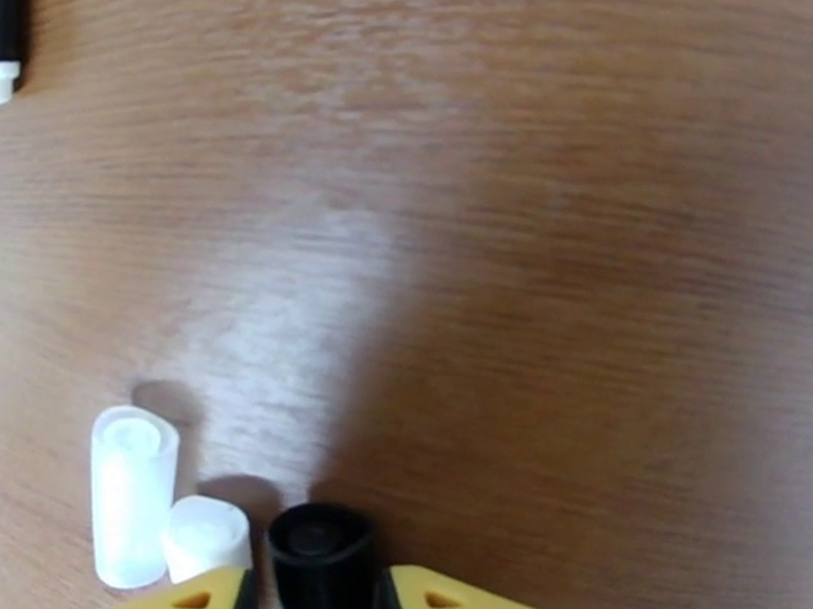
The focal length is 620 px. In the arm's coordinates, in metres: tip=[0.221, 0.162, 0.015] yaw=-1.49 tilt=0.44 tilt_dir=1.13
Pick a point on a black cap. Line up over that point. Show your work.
Black cap: at (320, 546)
Where the gripper would land: (345, 580)
Error right in the image ≈ -0.003 m
Error up in the image ≈ 0.008 m
Image right, in the arm's axes = (cos(yaw), sin(yaw)) = (cos(-1.49), sin(-1.49)) = (0.081, -0.997)
Image up, in the arm's axes = (-sin(yaw), cos(yaw)) = (0.997, 0.081)
Move = error right · image right + error up · image up = -0.003 · (0.081, -0.997) + 0.008 · (0.997, 0.081) = (0.008, 0.004) m
Target = tip + move = (0.221, 0.162) + (0.008, 0.004) = (0.229, 0.166) m
Distance to move = √(0.008² + 0.004²) = 0.009 m
Lined up to begin with (within 0.02 m)? 0.009 < 0.02, so yes
